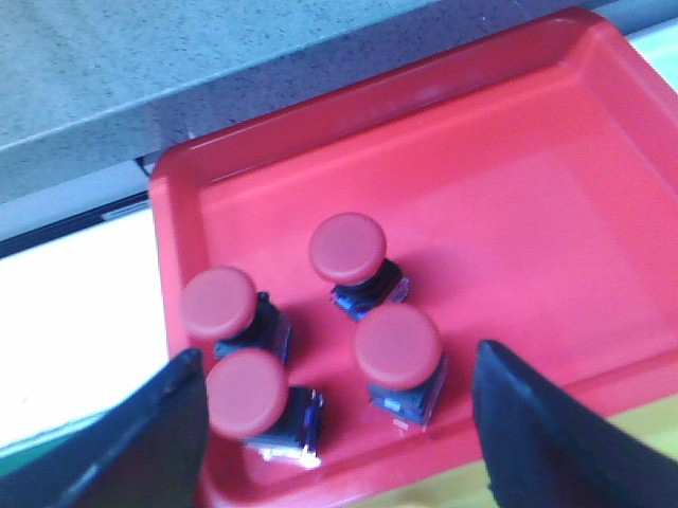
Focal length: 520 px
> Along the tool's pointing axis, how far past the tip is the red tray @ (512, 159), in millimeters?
246 mm
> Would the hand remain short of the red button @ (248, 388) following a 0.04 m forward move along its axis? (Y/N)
Y
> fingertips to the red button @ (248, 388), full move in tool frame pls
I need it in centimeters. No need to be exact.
Left by 4 cm; down by 7 cm; forward by 9 cm
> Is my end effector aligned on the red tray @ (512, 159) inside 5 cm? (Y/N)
N
